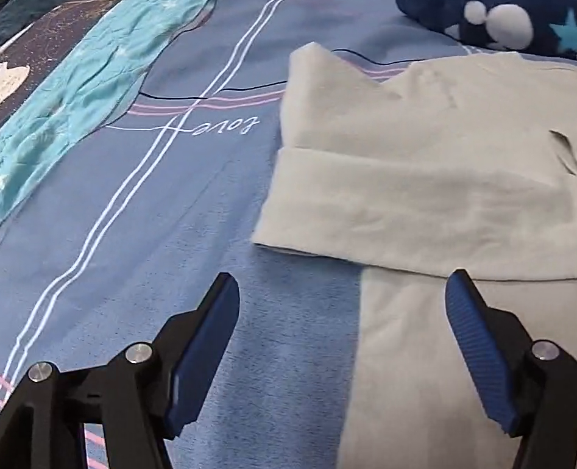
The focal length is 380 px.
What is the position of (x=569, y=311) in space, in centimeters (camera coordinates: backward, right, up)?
(-13.0, 12.1, -4.0)

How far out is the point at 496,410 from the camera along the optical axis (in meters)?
0.069

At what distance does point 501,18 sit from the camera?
1.090 ft

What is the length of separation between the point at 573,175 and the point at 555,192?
0.082ft

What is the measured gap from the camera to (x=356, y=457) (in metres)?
0.120

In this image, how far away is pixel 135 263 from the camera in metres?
0.232

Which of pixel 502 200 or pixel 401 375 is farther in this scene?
pixel 502 200

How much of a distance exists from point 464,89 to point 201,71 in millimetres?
315

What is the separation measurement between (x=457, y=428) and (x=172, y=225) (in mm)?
207

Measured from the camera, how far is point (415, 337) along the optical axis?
14.5 centimetres

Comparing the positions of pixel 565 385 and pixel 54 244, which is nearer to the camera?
pixel 565 385

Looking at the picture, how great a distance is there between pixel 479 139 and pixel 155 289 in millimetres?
226

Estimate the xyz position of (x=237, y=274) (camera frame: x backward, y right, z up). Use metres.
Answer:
(-0.191, -0.026, -0.020)

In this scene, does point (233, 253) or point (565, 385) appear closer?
point (565, 385)

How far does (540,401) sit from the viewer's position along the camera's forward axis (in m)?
0.058

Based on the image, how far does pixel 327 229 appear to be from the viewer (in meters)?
0.176

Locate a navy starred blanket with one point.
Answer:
(533, 19)

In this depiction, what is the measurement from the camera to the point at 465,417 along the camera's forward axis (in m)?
0.117

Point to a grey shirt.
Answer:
[472, 163]

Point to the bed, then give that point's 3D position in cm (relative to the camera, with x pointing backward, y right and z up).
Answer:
[204,248], at (-21.8, -5.0, -0.9)
